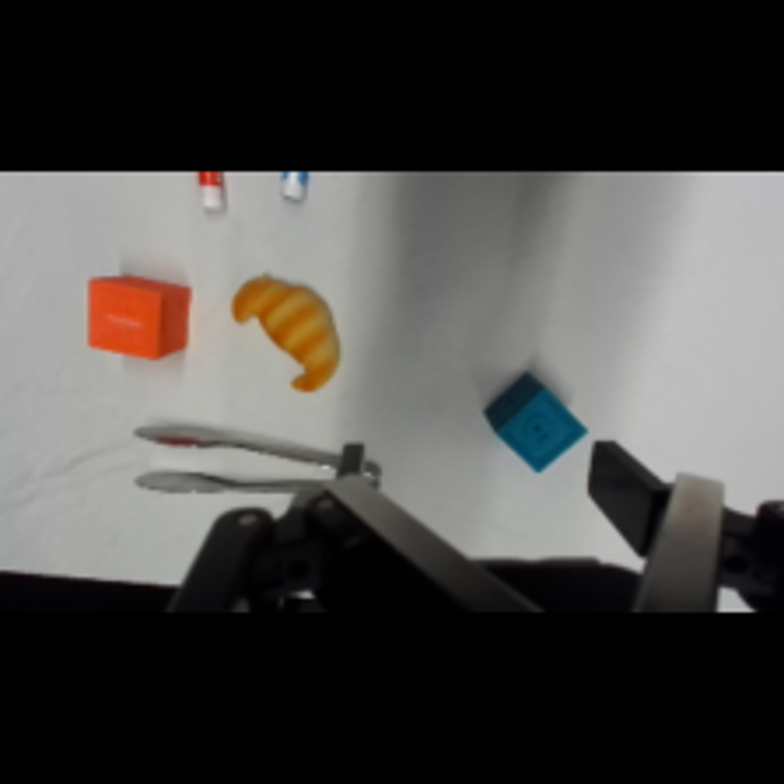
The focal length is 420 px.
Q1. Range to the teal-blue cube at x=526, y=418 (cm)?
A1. 34.8 cm.

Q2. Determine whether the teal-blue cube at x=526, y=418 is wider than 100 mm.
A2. No.

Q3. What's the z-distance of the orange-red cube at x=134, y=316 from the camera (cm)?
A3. 33.0 cm.

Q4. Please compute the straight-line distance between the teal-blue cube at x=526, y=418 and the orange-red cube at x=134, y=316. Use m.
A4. 0.322 m.

